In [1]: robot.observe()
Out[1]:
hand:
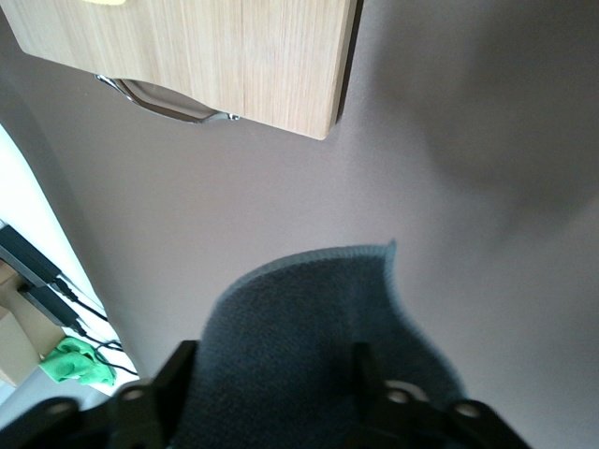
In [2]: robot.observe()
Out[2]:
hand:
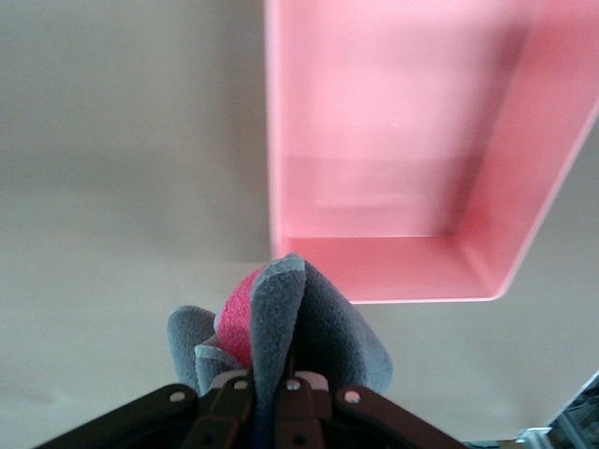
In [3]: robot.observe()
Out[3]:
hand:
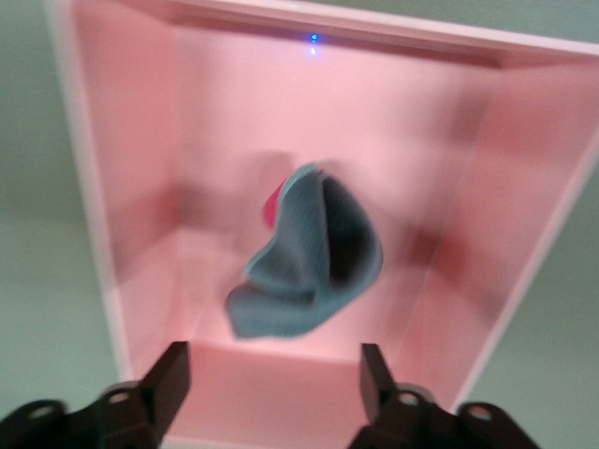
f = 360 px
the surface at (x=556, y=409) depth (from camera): 408 mm.
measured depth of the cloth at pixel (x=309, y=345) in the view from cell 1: 137 mm.
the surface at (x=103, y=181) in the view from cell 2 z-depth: 386 mm.
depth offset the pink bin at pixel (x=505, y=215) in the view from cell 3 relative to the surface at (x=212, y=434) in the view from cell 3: -85 mm.
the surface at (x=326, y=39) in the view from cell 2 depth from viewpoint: 316 mm.
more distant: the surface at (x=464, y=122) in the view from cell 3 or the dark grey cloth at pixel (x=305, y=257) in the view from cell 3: The surface at (x=464, y=122) in the view from cell 3.
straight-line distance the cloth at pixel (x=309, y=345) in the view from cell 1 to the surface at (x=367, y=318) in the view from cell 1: 30 mm.
